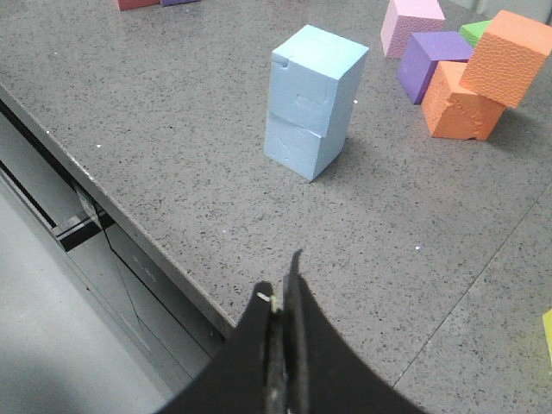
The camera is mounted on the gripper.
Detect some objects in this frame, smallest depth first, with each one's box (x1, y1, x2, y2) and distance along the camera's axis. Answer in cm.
yellow block: [543, 310, 552, 362], 33.4 cm
light blue block: [265, 26, 368, 180], 33.4 cm
orange block: [460, 10, 552, 108], 38.7 cm
orange block: [422, 61, 505, 141], 44.5 cm
purple block: [398, 32, 474, 104], 48.3 cm
green block: [460, 20, 492, 47], 51.2 cm
pink block: [380, 0, 445, 59], 53.2 cm

